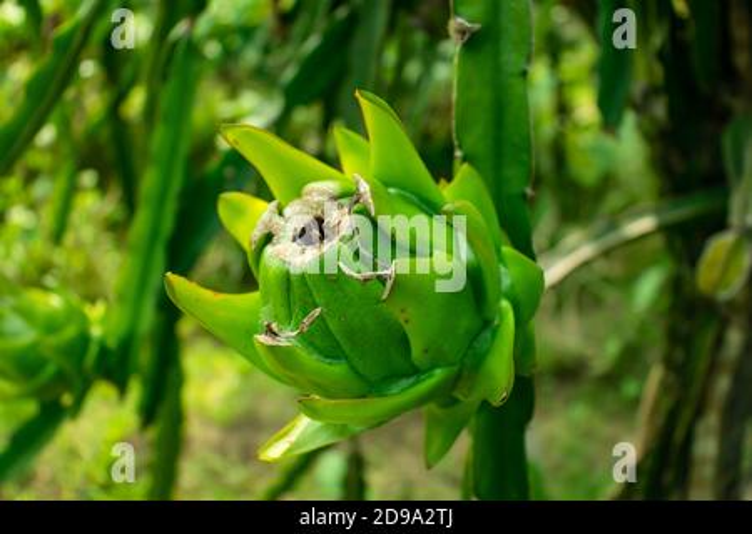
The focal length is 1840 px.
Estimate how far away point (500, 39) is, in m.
0.510
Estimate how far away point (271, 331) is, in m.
0.443
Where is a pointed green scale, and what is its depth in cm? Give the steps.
Position in the image: (380, 404)
Edges: (308, 416), (452, 382)
Apparent size = sqrt((452 - 308)^2 + (416 - 382)^2) = 148 px
Actual size: about 3.7 cm
Depth = focal length * actual size / apparent size = 1840 * 3.7 / 148 = 46.0 cm
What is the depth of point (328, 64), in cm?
67.1
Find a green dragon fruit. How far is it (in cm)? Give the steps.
Position in the image: (370, 286)
Edges: (223, 132), (500, 403)
Apparent size = sqrt((500 - 223)^2 + (403 - 132)^2) = 388 px
Actual size: about 9.7 cm
Depth = focal length * actual size / apparent size = 1840 * 9.7 / 388 = 46.0 cm
